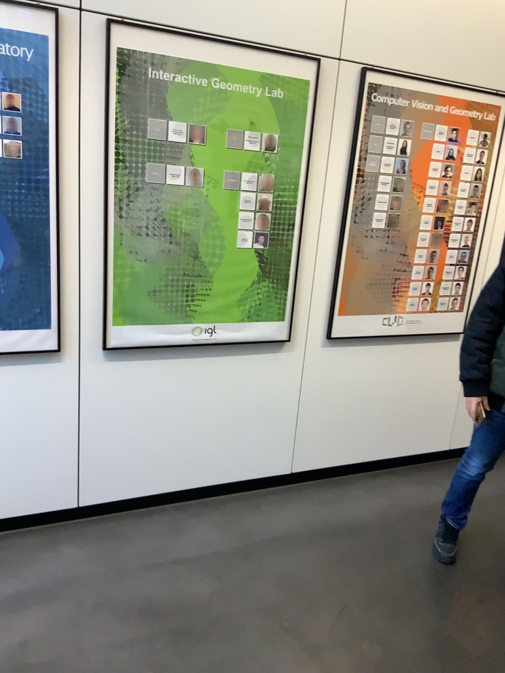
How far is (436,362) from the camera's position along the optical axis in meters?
3.30

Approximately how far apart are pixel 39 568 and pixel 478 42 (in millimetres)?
3179

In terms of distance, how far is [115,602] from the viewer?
2.14 meters

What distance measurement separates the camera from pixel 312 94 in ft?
8.22

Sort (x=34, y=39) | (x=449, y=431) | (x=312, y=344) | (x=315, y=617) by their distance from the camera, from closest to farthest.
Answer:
(x=34, y=39) → (x=315, y=617) → (x=312, y=344) → (x=449, y=431)

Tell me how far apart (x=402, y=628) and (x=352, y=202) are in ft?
6.13

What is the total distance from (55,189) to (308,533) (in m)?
1.90

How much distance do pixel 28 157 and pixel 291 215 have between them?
3.78 feet

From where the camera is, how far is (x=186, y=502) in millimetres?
2809

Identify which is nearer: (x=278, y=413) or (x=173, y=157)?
(x=173, y=157)

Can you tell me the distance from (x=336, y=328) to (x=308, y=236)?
1.73 feet

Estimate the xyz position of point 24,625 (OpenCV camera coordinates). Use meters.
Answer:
(-0.81, 1.05, 1.98)

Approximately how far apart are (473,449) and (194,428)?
1277mm

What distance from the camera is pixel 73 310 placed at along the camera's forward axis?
7.70 ft

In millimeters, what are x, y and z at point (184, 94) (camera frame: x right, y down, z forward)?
(-273, -949, 2268)

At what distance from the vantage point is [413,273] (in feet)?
9.90

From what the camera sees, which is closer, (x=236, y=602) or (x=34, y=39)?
(x=34, y=39)

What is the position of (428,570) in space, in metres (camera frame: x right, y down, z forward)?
(0.79, 1.07, 2.49)

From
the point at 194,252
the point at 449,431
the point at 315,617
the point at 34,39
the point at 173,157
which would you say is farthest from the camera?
the point at 449,431

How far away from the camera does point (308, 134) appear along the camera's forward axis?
2541 mm

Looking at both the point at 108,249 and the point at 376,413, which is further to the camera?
the point at 376,413

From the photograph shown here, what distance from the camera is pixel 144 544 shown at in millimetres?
2482

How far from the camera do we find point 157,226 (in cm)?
238
